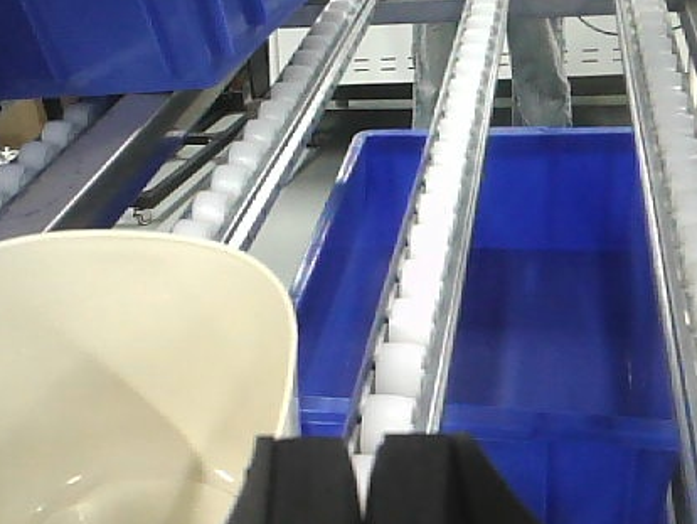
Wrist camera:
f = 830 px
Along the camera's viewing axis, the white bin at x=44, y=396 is 32.7cm out.
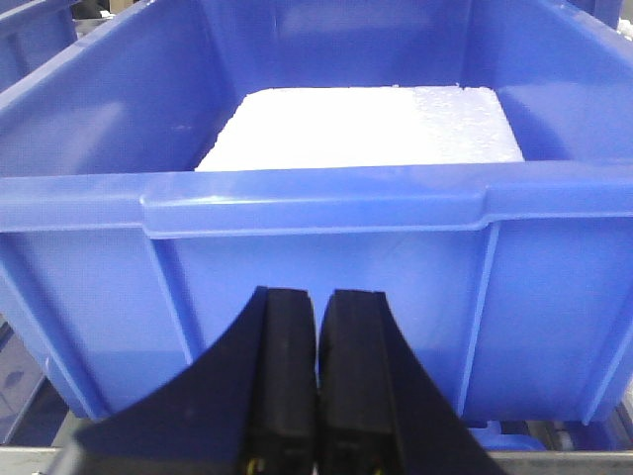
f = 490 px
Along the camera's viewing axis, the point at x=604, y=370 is 23.0cm out.
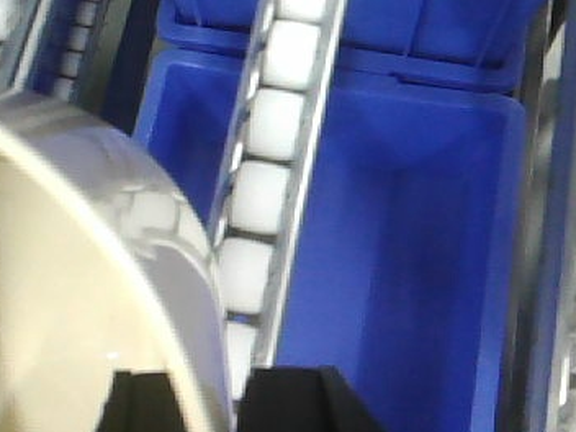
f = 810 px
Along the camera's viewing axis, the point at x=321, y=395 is 10.3cm out.
